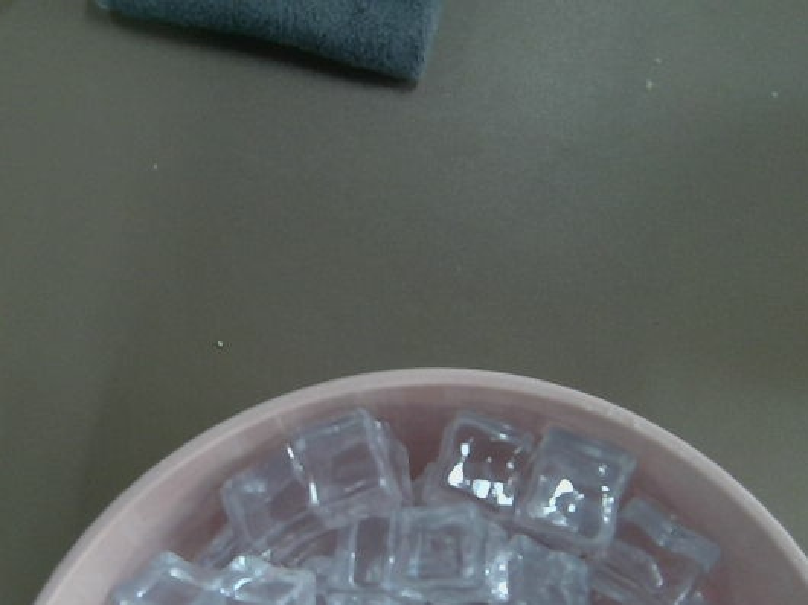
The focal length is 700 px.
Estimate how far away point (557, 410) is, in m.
0.163
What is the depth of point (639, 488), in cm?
17.7
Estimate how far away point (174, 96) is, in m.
0.256
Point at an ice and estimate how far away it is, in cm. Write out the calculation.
Location: (570, 494)
Edge pixels: (528, 479), (616, 506)
Size in the image = √((616 − 528)² + (506 − 479)²) = 92 px
Real size ≈ 2.1 cm
Depth = focal length × real size ÷ size in the image = 700 × 2.1 ÷ 92 = 16.0 cm
